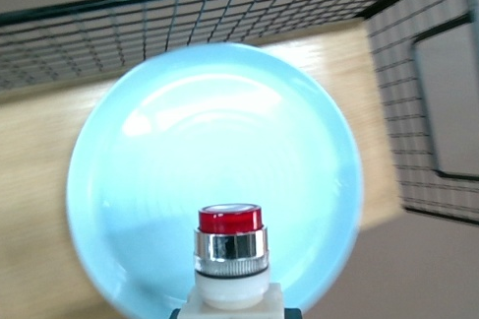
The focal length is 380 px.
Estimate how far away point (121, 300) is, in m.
0.222
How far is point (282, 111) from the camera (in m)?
0.255
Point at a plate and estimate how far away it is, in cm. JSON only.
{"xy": [149, 163], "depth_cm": 23.1}
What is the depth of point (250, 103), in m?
0.248
